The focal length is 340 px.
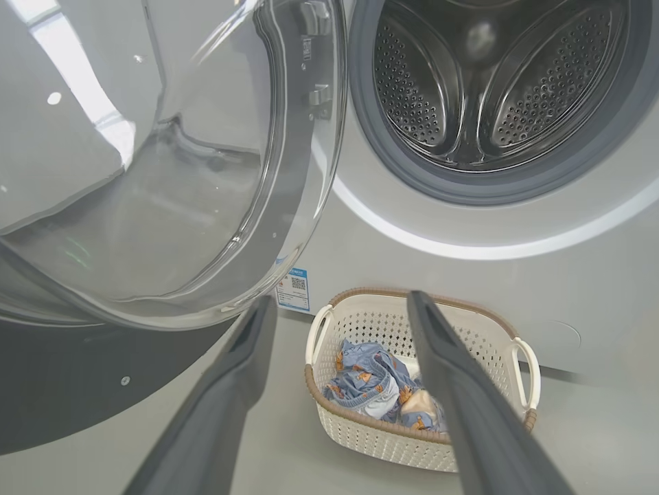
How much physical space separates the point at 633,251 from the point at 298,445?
0.52 meters

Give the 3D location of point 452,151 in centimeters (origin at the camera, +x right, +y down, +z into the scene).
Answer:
(16.5, -12.9, 44.9)

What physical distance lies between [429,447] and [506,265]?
26.2 centimetres

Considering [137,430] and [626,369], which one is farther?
[626,369]

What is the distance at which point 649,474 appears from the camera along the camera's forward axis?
0.47 m

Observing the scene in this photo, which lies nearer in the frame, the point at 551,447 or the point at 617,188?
the point at 617,188

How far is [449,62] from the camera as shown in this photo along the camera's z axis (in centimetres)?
40.3

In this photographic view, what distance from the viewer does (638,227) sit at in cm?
39.8

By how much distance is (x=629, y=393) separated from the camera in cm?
57.0

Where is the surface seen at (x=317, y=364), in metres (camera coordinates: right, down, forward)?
(-0.016, 0.160, 0.473)

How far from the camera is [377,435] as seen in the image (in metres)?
0.40

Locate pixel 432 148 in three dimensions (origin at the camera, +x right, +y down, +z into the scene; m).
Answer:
(0.138, -0.134, 0.451)

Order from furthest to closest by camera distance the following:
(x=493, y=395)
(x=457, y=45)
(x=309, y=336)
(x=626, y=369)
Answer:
(x=626, y=369)
(x=309, y=336)
(x=457, y=45)
(x=493, y=395)

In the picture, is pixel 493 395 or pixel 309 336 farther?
pixel 309 336

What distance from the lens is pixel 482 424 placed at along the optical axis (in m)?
0.06

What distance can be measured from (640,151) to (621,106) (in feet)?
0.20

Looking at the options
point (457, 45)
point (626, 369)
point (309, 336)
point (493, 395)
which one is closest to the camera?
point (493, 395)

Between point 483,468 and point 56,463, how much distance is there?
0.63 m

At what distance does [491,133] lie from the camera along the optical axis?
17.00 inches

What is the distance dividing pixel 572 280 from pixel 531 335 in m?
0.12

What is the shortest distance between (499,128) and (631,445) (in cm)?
52.4

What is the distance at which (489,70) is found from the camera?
398 mm

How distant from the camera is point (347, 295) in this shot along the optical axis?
55.3 centimetres
